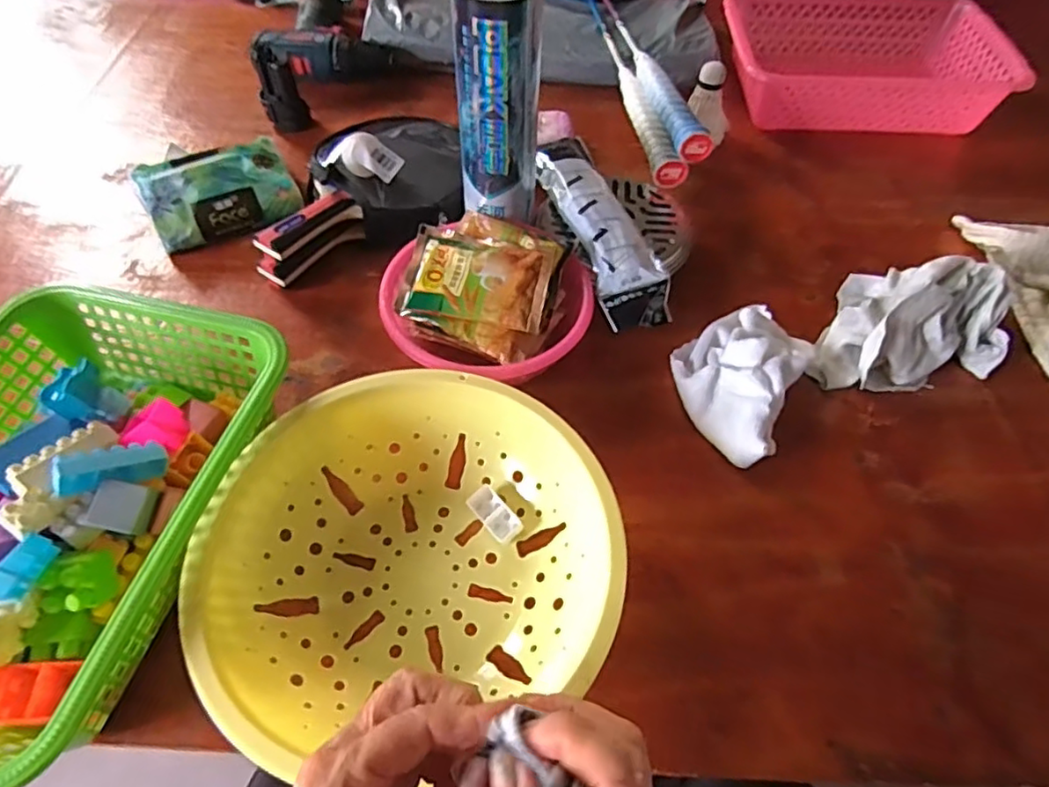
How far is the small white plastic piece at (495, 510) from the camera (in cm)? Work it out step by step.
Endpoints: (473, 492), (515, 537)
Real span ≈ 4.3 cm
Span in pixels = √((515 − 473)² + (537 − 492)²) = 62 px
Focal length ≈ 630 px
Depth = focal length × real span ÷ span in pixels = 630 × 4.3 ÷ 62 = 43.7 cm
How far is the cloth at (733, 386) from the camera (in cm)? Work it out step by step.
Endpoints: (670, 353), (775, 452)
Real span ≈ 11.6 cm
Span in pixels = √((775 − 670)² + (452 − 353)²) = 144 px
Depth = focal length × real span ÷ span in pixels = 630 × 11.6 ÷ 144 = 50.8 cm
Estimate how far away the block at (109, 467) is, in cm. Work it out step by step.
Endpoints: (50, 479), (168, 457)
Real span ≈ 7.5 cm
Span in pixels = √((168 − 50)² + (479 − 457)²) = 120 px
Depth = focal length × real span ÷ span in pixels = 630 × 7.5 ÷ 120 = 39.4 cm
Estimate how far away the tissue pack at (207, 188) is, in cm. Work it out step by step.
Endpoints: (147, 213), (290, 173)
Real span ≈ 14.2 cm
Span in pixels = √((290 − 147)² + (213 − 173)²) = 148 px
Depth = focal length × real span ÷ span in pixels = 630 × 14.2 ÷ 148 = 60.4 cm
